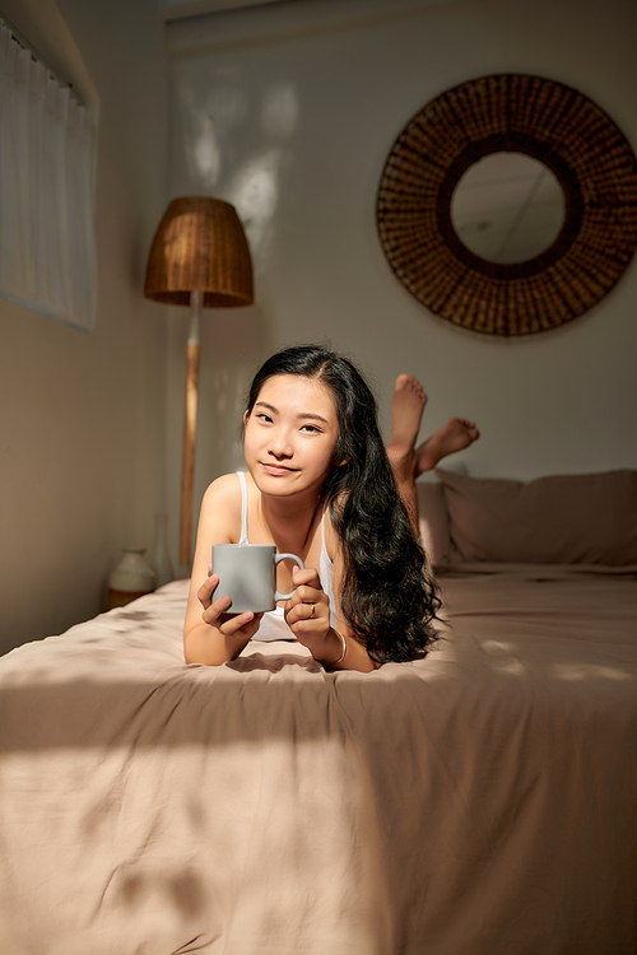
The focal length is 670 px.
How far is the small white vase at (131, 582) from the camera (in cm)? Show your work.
Endpoints: (125, 549), (125, 605)
Actual size ≈ 21.4 cm
Apparent size = 605 - 549 = 56 px
Distance = focal length * actual size / apparent size = 670 * 21.4 / 56 = 256.0 cm
